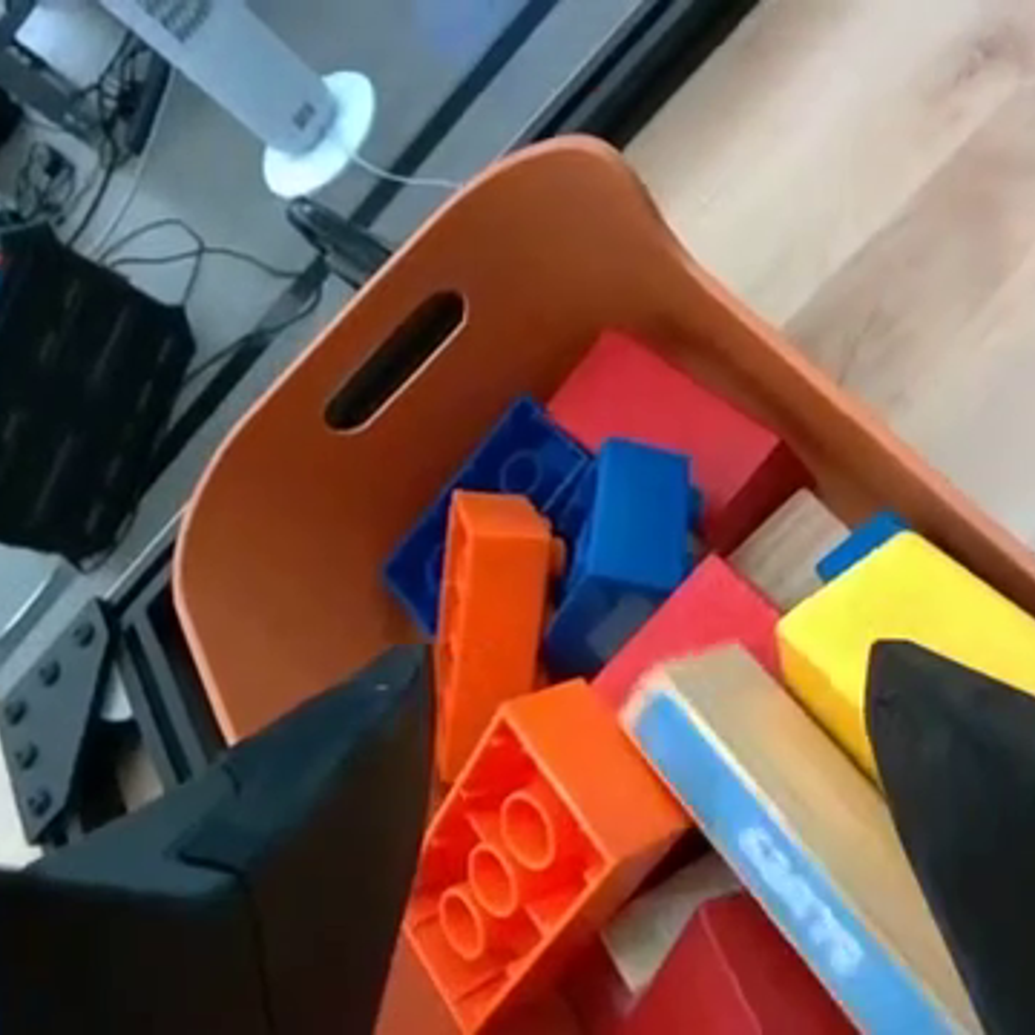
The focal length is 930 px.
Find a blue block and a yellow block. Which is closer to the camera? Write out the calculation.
Blue block: at (628, 570), depth ≈ 18.7 cm
Yellow block: at (909, 593), depth ≈ 14.8 cm
Comparison: 14.8 < 18.7
Closer: yellow block
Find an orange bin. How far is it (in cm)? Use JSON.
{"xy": [544, 260], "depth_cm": 22.8}
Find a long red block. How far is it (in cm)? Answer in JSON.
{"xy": [628, 398], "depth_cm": 23.0}
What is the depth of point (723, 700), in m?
0.149
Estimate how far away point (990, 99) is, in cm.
24.6
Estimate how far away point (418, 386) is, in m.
0.243
